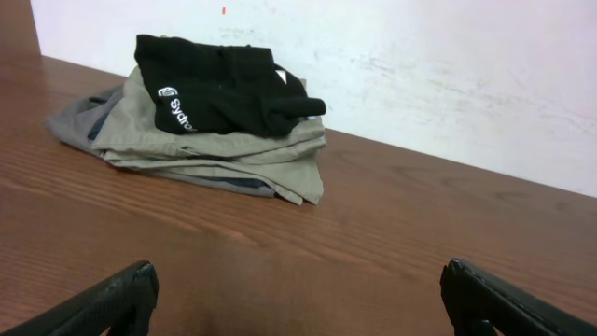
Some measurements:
Tell me whether the fabric at x=76, y=122 is left or right of the end effector. Tell me briefly. -> Left, judging by the image.
How should I move, left or right, to get my gripper in line with the black cloth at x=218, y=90? Tell me briefly. -> Left.
fingertips to the fabric at x=76, y=122, forward component along the tool axis only? Tell me briefly. -> Close to 28.9 centimeters.
For this image, determine the depth of the black cloth. Answer in a sentence. -> I'd say 37.7 centimeters.
